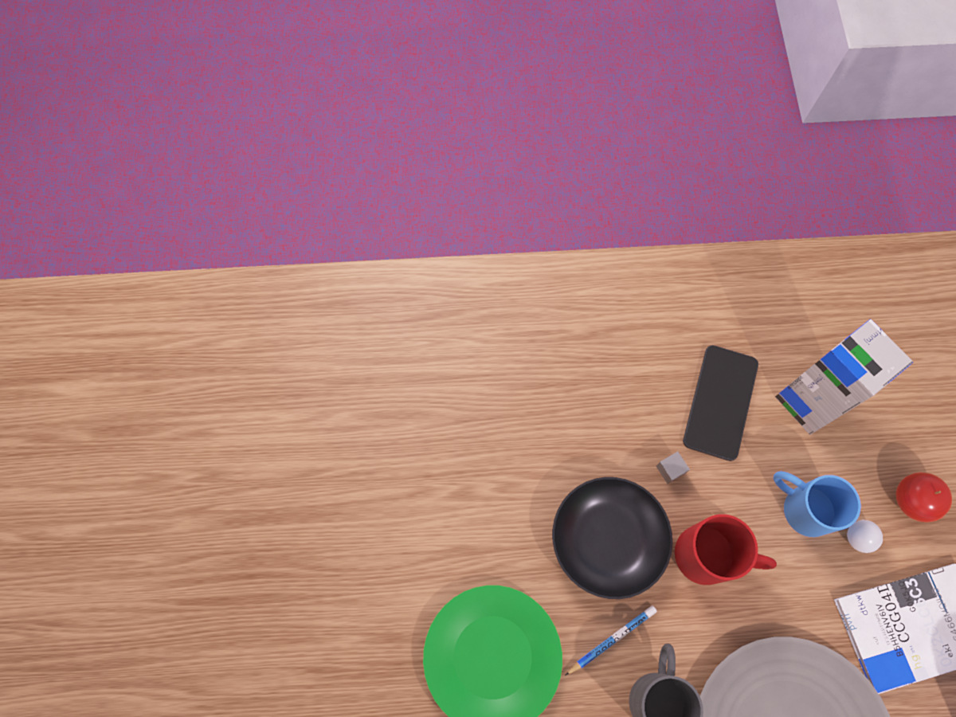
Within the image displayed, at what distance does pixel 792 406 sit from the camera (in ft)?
3.69

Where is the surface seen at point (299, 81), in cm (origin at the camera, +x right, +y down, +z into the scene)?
(-49.1, -76.3, 220.2)

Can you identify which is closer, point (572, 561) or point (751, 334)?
point (572, 561)

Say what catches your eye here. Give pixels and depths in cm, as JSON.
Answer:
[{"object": "mug", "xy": [718, 550], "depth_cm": 107.7}]

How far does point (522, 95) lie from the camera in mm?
2184

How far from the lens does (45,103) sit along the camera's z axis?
2.18 m

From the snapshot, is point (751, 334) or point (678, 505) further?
point (751, 334)

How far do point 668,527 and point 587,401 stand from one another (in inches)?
8.25

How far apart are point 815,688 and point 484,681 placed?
1.385ft

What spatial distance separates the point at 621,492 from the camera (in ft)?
3.58

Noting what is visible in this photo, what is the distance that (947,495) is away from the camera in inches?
41.24

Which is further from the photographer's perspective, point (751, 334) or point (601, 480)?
point (751, 334)

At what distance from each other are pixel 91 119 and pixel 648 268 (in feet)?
5.55

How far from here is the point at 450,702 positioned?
39.67 inches

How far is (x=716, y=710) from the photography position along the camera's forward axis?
3.293ft

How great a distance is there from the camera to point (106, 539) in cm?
108.9

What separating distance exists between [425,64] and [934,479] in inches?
66.76

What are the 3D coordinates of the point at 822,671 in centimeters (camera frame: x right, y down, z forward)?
(44.0, 39.9, 101.9)
